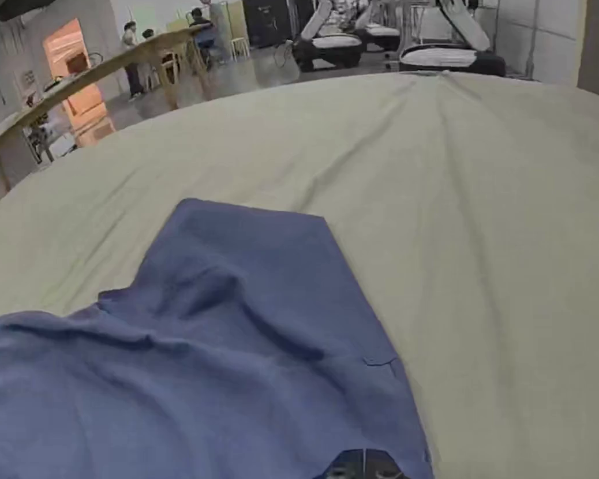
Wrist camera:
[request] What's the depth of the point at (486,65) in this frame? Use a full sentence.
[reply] The depth of the point at (486,65) is 1.740 metres.
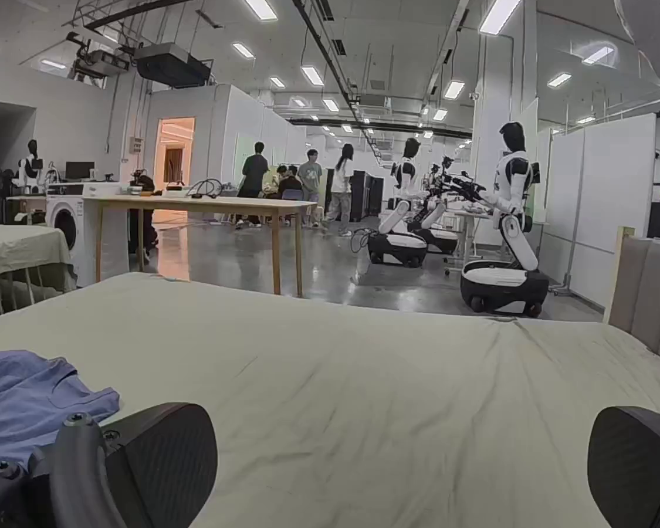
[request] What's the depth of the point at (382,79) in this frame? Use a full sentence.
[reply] The depth of the point at (382,79) is 7.452 metres.
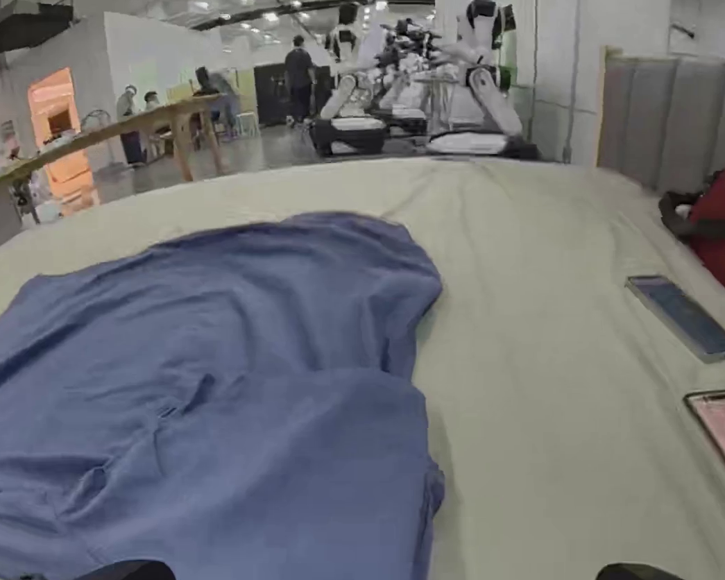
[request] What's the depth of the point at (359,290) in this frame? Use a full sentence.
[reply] The depth of the point at (359,290) is 0.366 metres.
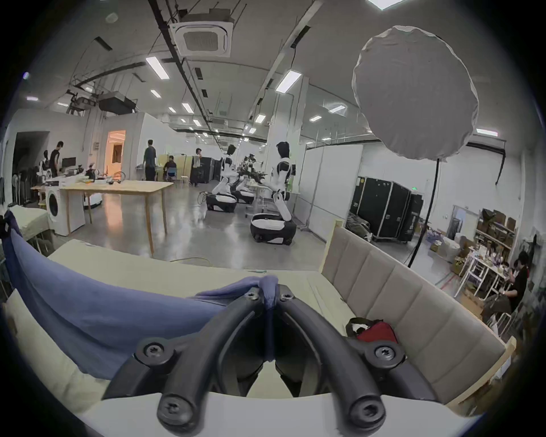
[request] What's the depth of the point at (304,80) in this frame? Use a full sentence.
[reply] The depth of the point at (304,80) is 4.538 metres.
